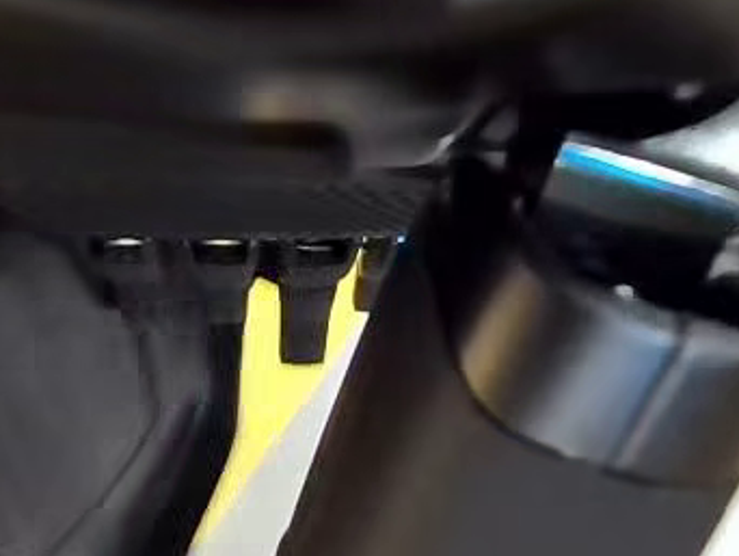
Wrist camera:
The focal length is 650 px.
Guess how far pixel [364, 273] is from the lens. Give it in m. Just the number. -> 0.137
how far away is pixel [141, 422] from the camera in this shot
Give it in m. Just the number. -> 0.160
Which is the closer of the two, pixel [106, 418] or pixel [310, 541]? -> pixel [310, 541]
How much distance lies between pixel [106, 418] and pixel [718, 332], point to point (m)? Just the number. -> 0.134
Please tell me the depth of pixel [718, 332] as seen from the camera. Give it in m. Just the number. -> 0.048
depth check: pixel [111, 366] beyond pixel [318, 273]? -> Yes
